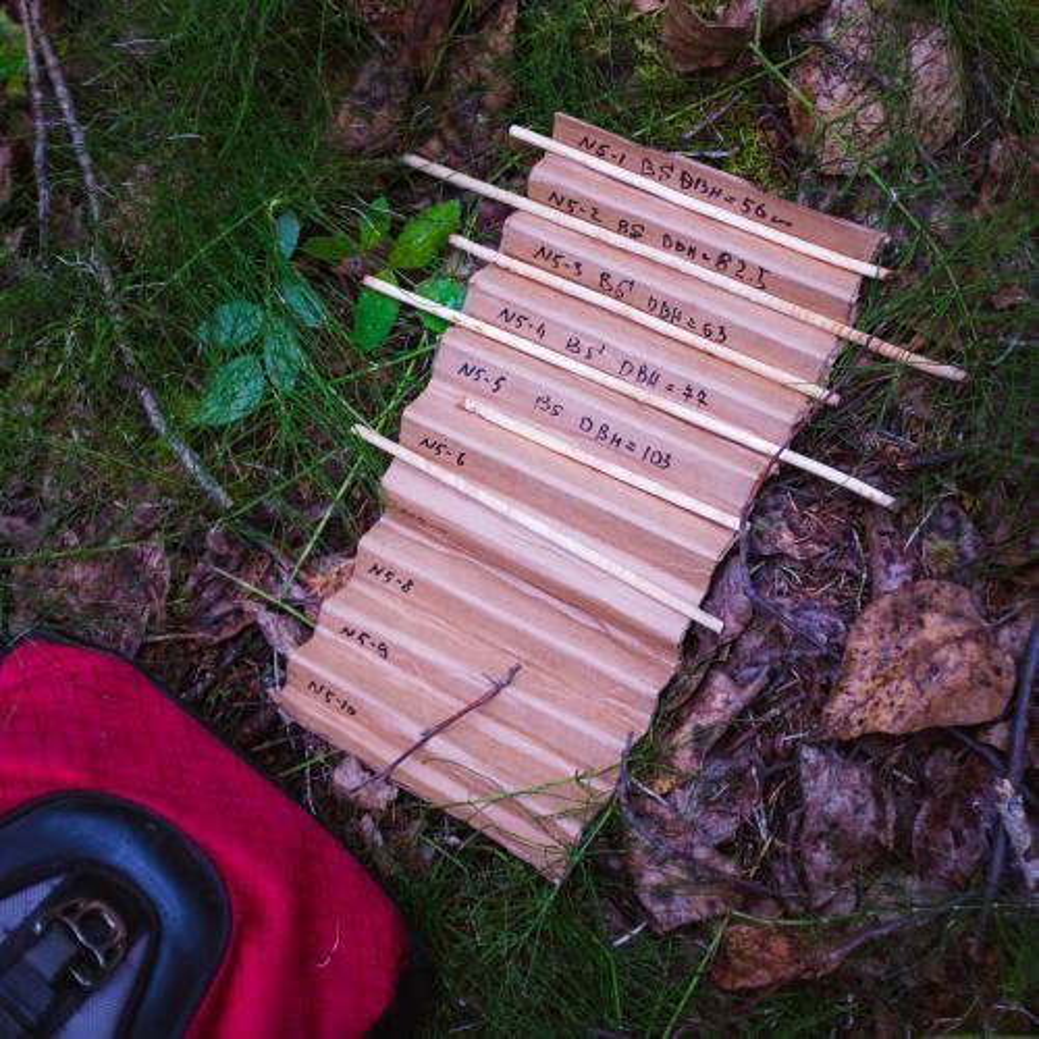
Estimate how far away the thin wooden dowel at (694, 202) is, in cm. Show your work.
Endpoints: (508, 129), (885, 277)
True span ≈ 16.9 cm
Span in the image = √((885 − 508)² + (277 − 129)²) = 405 px
Focal length ≈ 1110 px
Depth = focal length × true span ÷ span in the image = 1110 × 16.9 ÷ 405 = 46.3 cm
